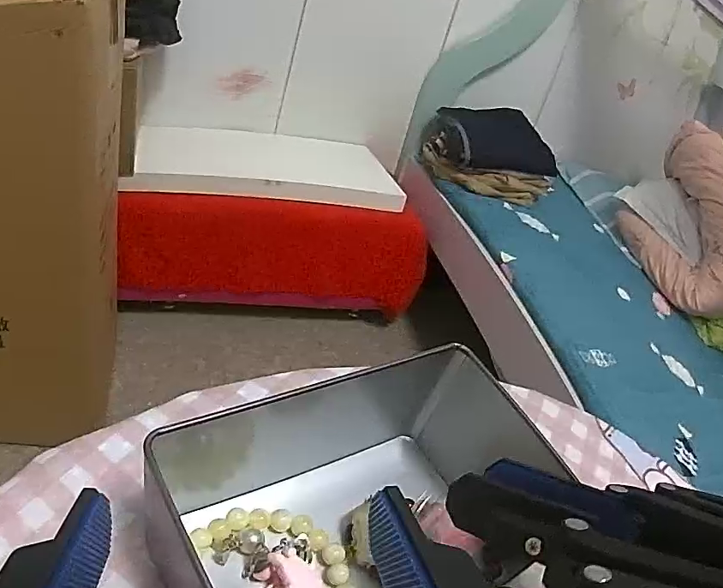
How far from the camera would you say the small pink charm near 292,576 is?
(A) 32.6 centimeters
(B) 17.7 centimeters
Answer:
B
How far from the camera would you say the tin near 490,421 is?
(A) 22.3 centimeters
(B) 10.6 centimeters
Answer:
A
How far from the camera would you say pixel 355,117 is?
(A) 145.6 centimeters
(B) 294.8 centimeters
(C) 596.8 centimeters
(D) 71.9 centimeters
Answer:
A
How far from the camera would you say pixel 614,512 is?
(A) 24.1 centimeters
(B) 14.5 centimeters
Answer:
B
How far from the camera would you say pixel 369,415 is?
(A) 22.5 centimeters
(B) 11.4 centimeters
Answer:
A
